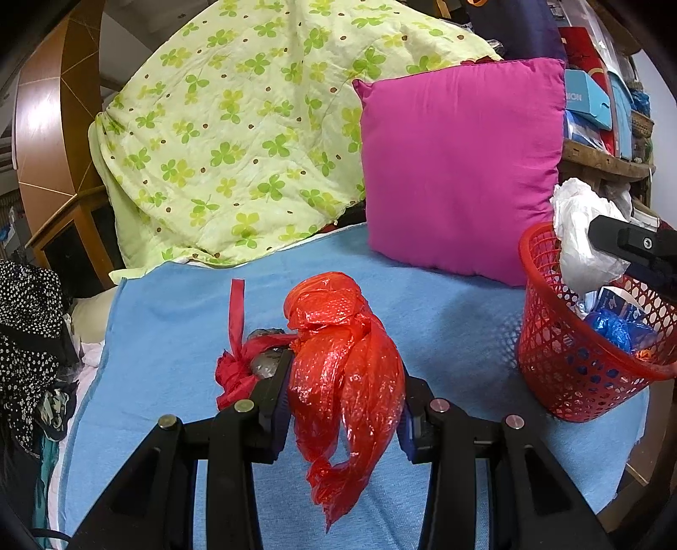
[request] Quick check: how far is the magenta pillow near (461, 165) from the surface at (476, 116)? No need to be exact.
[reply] Around 82 mm, point to point.
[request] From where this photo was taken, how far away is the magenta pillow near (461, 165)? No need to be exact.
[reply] I'd estimate 306 mm.
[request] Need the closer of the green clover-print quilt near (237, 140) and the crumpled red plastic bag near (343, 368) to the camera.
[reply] The crumpled red plastic bag is closest.
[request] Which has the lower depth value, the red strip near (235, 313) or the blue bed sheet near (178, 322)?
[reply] Pretty sure it's the red strip.
